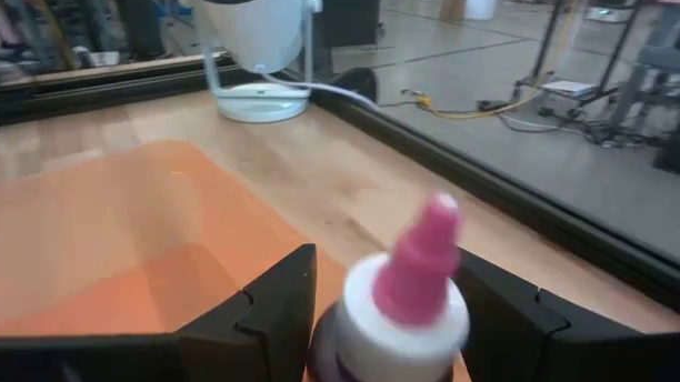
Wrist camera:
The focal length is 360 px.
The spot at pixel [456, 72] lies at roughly 3.3m from the camera.
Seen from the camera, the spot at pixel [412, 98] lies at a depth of 2.8m.
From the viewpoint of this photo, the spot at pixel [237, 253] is 0.2m away.
